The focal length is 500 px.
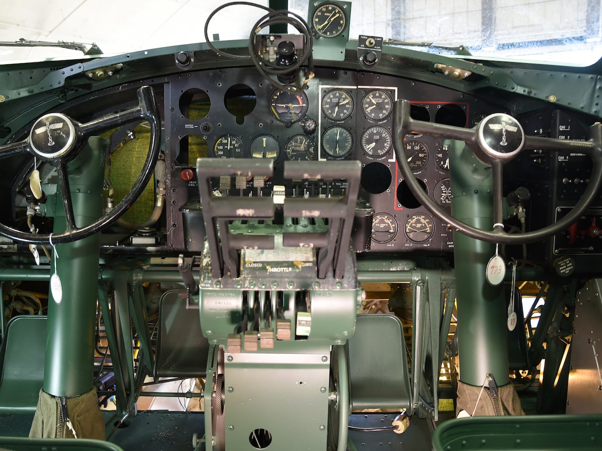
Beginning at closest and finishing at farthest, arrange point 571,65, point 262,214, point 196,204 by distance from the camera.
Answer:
point 262,214
point 196,204
point 571,65

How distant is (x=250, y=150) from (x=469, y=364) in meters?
1.61

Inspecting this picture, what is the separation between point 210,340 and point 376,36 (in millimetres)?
1661

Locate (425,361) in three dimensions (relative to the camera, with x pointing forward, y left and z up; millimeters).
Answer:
(3085, -750, -821)

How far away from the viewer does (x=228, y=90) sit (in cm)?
311

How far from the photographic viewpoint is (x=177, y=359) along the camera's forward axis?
3.11 meters

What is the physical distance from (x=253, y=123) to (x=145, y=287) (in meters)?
1.44

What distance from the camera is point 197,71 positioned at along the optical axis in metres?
2.83

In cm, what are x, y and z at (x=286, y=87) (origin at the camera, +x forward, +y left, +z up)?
(254, 7, 71)

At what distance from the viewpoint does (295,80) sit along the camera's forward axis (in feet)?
8.87

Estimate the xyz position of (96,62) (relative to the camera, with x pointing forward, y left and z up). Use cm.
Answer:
(244, 103, 83)

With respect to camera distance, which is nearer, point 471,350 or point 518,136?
point 518,136

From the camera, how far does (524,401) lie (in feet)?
10.3

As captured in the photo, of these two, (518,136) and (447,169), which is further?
(447,169)

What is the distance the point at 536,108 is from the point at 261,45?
4.94 ft

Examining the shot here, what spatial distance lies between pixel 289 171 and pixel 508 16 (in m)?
2.03

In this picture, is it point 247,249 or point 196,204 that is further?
point 196,204

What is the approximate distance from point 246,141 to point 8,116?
1431 millimetres

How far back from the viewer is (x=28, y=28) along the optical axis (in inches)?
109

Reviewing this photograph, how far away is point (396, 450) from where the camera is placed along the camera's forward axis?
2.78 metres

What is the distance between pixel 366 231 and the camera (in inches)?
79.9

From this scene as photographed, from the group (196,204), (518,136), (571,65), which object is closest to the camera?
(518,136)

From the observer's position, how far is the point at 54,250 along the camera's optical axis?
204 cm
